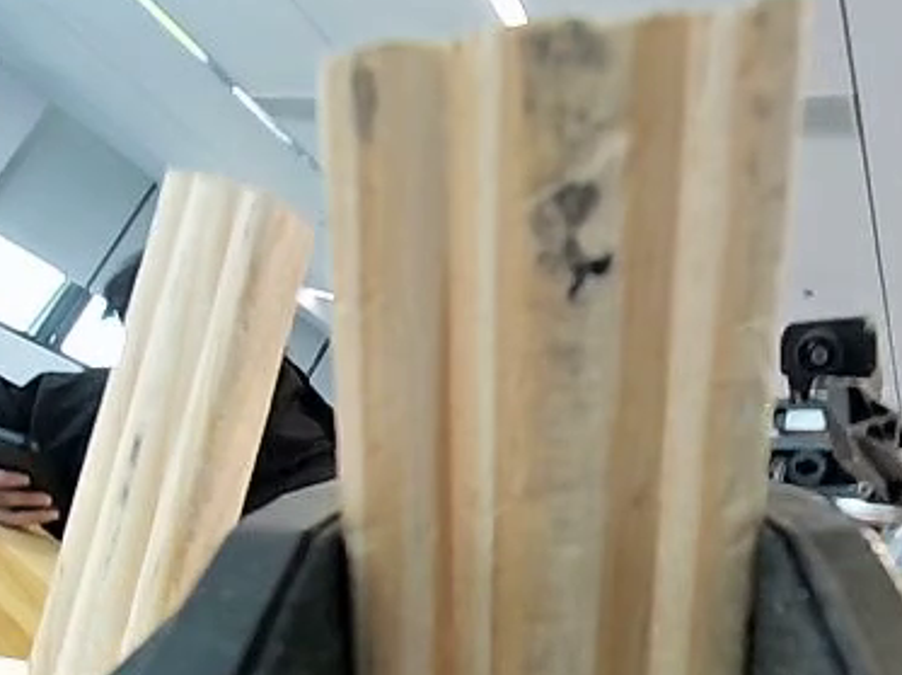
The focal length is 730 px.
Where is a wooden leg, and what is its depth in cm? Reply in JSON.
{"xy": [559, 194], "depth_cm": 6.8}
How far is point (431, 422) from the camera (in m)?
0.07
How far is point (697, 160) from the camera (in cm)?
6.8
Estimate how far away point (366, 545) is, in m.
0.08
